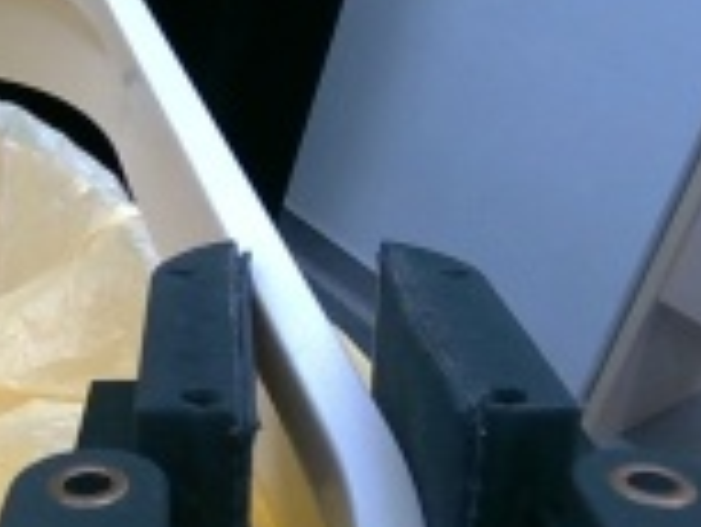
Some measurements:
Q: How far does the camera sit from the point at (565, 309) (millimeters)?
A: 1657 mm
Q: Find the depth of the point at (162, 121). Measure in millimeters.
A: 177 mm
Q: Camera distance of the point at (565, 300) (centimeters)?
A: 165.4 cm
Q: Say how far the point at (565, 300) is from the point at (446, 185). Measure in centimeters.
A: 29.2 cm
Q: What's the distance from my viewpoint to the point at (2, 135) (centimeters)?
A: 19.7 cm
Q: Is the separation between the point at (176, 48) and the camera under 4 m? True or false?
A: true
